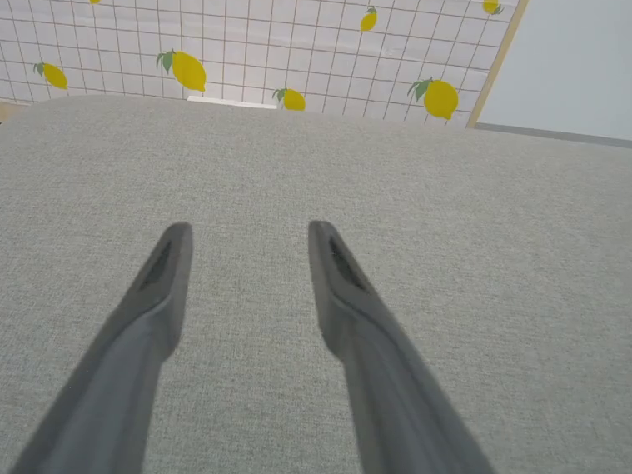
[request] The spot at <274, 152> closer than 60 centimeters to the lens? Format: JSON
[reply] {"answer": true}
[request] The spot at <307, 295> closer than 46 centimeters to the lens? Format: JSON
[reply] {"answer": true}
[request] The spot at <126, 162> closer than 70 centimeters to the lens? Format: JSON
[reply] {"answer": true}
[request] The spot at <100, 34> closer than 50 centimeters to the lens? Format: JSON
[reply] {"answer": false}
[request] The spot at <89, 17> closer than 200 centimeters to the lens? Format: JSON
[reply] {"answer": true}
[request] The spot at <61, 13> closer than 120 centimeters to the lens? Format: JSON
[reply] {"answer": true}
